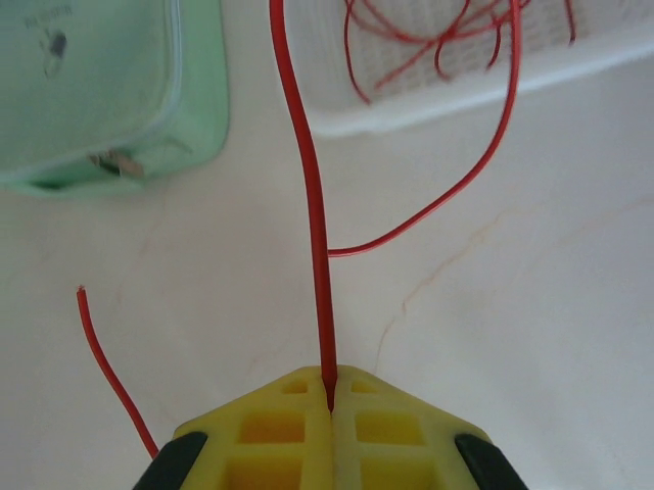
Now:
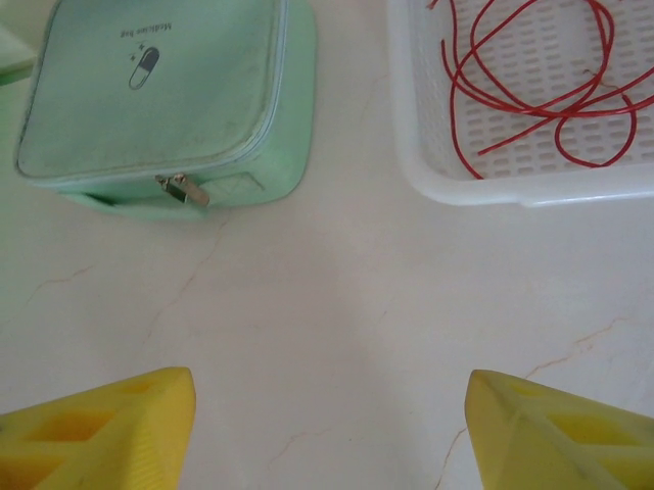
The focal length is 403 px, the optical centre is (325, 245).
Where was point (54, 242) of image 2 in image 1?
[14, 234]
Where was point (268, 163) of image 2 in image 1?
[187, 127]
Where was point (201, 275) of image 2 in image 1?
[154, 239]
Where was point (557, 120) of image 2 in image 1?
[436, 45]
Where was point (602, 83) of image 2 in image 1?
[471, 4]
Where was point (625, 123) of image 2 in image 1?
[494, 38]
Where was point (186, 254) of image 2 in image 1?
[137, 223]
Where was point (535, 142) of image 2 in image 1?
[422, 68]
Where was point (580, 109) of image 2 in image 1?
[456, 32]
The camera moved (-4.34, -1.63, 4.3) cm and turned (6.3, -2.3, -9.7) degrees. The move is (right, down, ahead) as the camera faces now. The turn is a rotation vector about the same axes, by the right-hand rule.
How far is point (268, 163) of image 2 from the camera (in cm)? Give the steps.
Same point in image 1: (187, 127)
Lens distortion: small
With the camera's turn undone = (187, 127) rotated by (-6.3, 2.3, 9.7) degrees = (226, 156)
Parallax in x = 226 - 268 = -42 px
Pixels from centre = 226 - 325 = -99 px
Depth = (focal length * move right - pixels from centre * move ahead) / parallax = (403 * (-4.34) - (-99) * 4.3) / (-42) = (-1749.02 - (-425.7)) / (-42) = -1323.32 / (-42) = 31.5 cm
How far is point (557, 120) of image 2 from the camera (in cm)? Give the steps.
Same point in image 1: (436, 45)
Lens distortion: small
With the camera's turn undone = (436, 45) rotated by (-6.3, 2.3, 9.7) degrees = (476, 117)
Parallax in x = 476 - 557 = -81 px
Pixels from centre = 476 - 325 = 151 px
Depth = (focal length * move right - pixels from centre * move ahead) / parallax = (403 * (-4.34) - 151 * 4.3) / (-81) = (-1749.02 - 649.3) / (-81) = -2398.32 / (-81) = 29.6 cm
